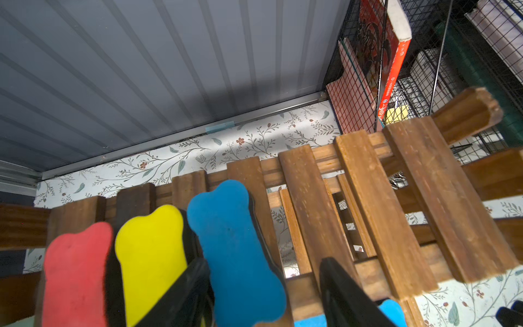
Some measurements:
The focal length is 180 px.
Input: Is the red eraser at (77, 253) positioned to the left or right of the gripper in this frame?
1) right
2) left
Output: 2
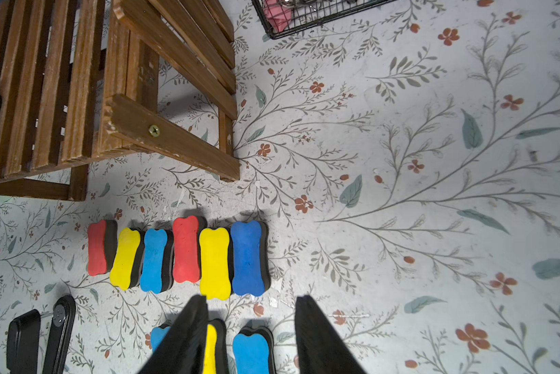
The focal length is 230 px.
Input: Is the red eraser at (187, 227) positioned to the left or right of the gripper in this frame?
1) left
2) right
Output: 1
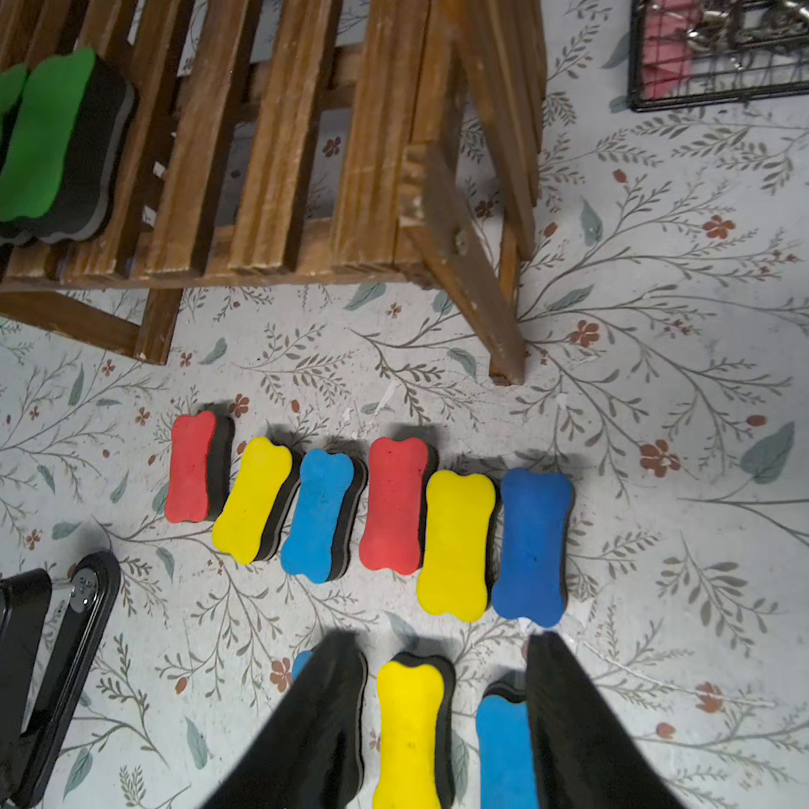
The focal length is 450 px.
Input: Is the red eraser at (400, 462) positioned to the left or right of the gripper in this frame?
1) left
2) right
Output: 1
